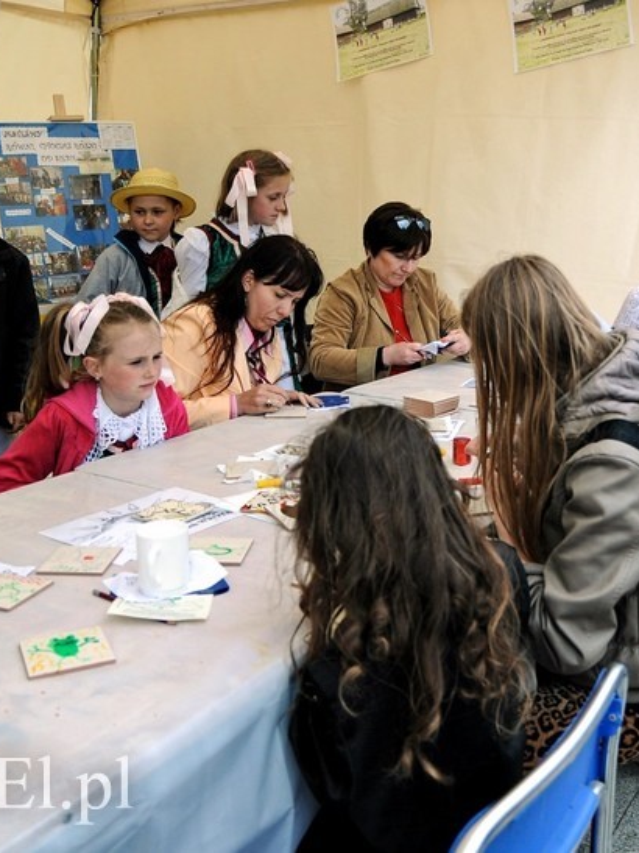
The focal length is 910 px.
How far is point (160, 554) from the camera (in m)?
1.438
